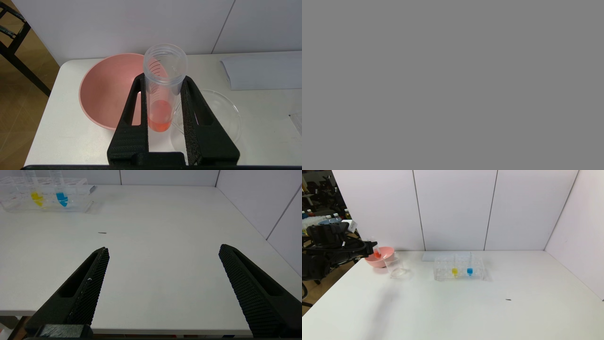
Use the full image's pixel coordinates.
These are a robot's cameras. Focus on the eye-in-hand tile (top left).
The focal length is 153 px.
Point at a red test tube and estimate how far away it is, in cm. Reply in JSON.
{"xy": [163, 94], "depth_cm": 11.6}
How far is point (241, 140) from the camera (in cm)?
27.4
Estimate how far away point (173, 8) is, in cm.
29.4
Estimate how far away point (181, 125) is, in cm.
28.5
